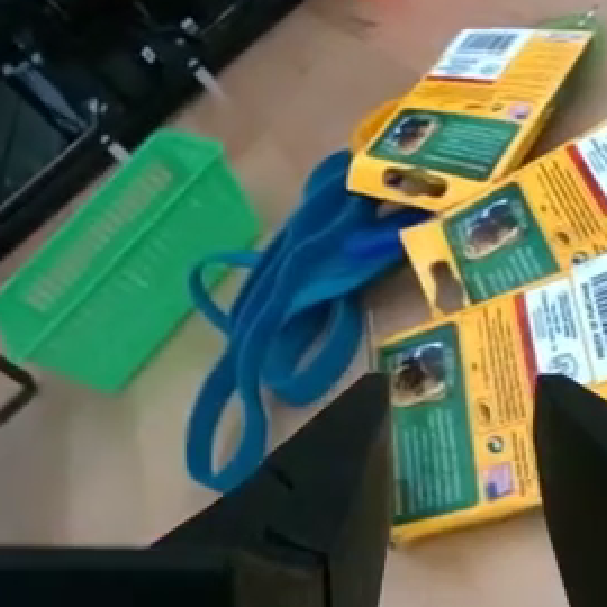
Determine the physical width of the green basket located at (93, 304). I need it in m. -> about 0.134 m
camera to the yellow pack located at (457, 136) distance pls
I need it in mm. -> about 312 mm
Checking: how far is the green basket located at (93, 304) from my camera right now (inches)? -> about 13.8 in
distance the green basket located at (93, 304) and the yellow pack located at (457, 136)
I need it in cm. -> about 19.1 cm
